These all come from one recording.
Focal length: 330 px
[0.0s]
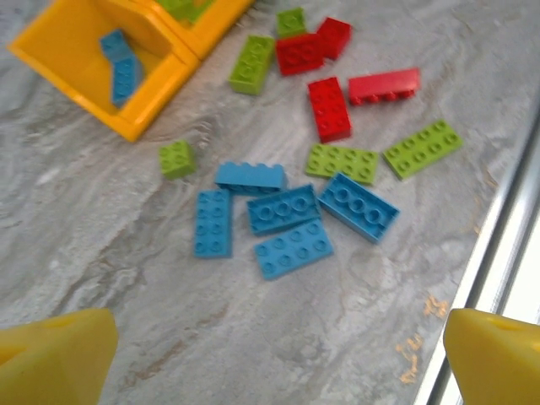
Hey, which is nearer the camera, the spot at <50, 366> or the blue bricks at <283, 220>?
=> the spot at <50, 366>
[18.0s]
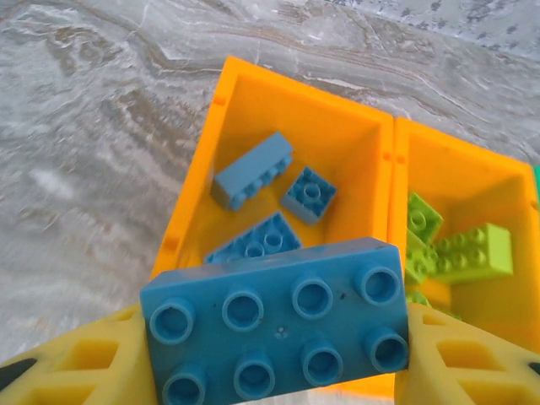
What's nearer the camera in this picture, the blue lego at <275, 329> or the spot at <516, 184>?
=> the blue lego at <275, 329>
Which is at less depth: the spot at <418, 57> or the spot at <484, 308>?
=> the spot at <484, 308>
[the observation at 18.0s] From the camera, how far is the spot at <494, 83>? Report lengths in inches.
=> 15.7 inches
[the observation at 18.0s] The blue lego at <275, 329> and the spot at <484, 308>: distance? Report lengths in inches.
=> 9.5 inches
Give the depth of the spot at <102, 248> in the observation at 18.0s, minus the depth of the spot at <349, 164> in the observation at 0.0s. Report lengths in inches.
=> -3.3 inches
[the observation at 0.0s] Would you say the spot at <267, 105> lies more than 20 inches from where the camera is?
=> no
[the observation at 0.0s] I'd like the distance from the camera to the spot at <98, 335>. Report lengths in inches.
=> 3.4 inches
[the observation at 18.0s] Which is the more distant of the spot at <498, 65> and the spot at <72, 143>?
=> the spot at <498, 65>
